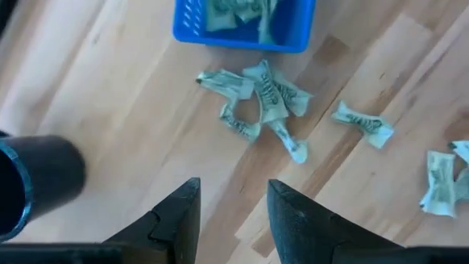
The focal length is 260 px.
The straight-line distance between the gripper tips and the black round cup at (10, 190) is 293 millimetres.
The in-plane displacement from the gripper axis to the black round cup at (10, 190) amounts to 234 millimetres left and 86 millimetres down.
